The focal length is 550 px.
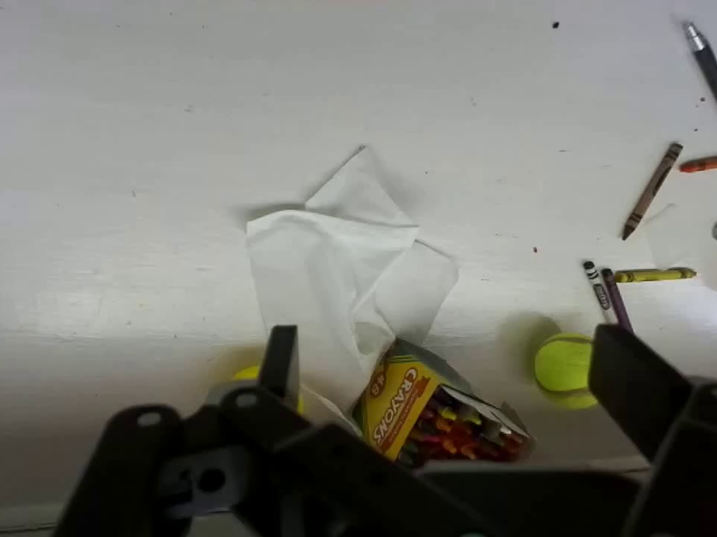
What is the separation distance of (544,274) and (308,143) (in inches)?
8.98

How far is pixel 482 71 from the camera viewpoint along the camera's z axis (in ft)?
1.331

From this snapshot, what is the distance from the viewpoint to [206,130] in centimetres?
36.0

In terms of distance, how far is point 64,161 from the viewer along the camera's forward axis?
1.117 ft

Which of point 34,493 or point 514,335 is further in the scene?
point 514,335

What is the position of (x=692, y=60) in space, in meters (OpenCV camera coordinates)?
(0.271, -0.169, 0.455)

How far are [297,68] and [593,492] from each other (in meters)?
0.335

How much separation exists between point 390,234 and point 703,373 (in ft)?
1.227

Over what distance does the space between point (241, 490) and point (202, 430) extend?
1.6 centimetres

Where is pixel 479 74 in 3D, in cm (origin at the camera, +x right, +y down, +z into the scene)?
(8.9, -14.3, 40.6)

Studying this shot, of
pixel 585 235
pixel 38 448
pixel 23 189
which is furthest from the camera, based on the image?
pixel 585 235

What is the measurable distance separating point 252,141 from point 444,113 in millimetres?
142

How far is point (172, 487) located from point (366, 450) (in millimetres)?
41

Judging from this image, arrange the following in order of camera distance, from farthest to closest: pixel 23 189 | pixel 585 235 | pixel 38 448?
1. pixel 585 235
2. pixel 38 448
3. pixel 23 189

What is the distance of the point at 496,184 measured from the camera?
0.431 metres

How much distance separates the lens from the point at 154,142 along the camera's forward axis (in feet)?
1.158

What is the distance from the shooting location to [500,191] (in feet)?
1.422

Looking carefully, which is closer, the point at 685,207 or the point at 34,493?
the point at 34,493

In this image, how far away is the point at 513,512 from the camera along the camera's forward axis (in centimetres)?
8.7

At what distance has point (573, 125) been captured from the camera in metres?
0.438

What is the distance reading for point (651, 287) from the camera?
500 mm

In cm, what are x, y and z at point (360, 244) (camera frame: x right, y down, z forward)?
(0.1, -1.7, 39.1)
